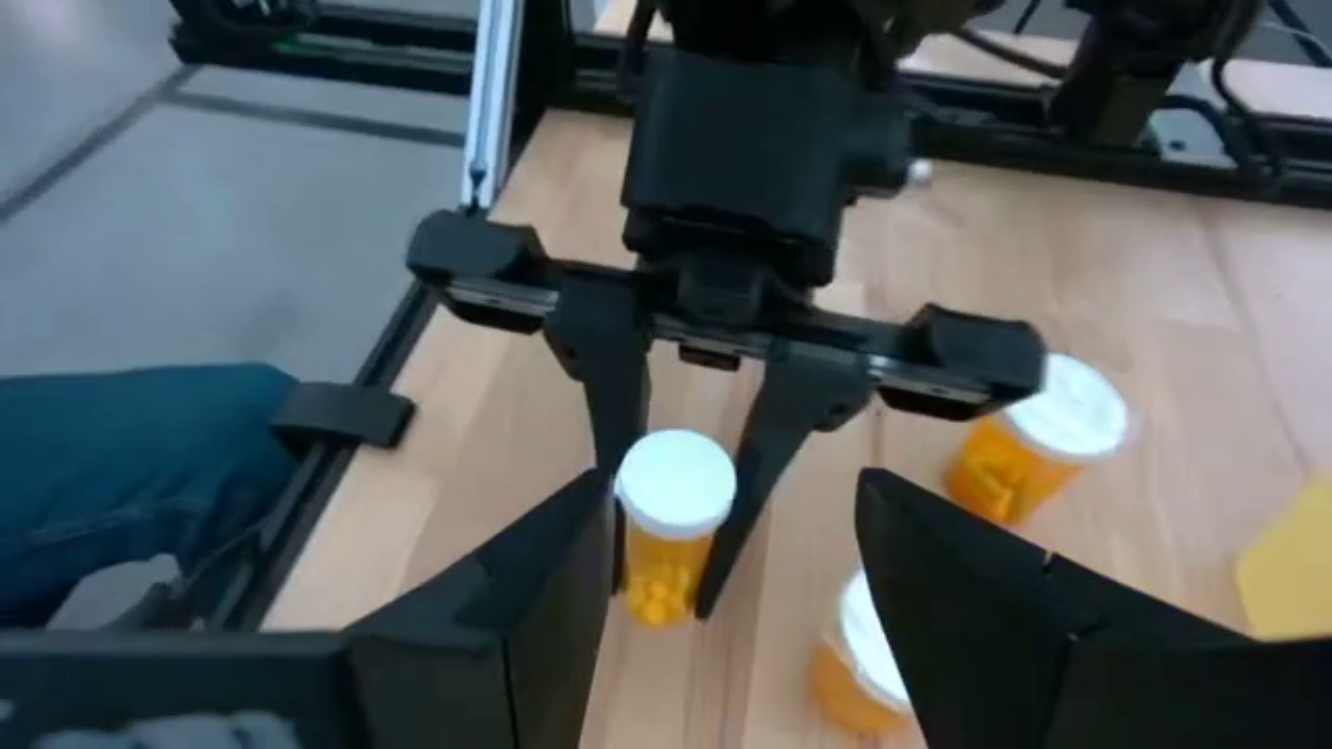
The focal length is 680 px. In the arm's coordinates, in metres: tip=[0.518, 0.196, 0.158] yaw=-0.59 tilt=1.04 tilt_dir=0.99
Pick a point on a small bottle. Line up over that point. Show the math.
Small bottle: at (677, 471)
Going straight down, the gripper lands at: (704, 723)
Gap right in the image ≈ -0.009 m
Gap up in the image ≈ 0.025 m
Image right, in the arm's axes = (cos(yaw), sin(yaw)) = (cos(-0.59), sin(-0.59)) = (0.831, -0.556)
Image up, in the arm's axes = (-sin(yaw), cos(yaw)) = (0.556, 0.831)
Move = gap right × image right + gap up × image up = -0.009 × (0.831, -0.556) + 0.025 × (0.556, 0.831) = (0.006, 0.026) m
Target = tip + move = (0.518, 0.196) + (0.006, 0.026) = (0.524, 0.222) m
Length of the move = √(0.006² + 0.026²) = 0.027 m
Lined up to begin with (within 0.02 m)? 0.027 ≥ 0.02, so no
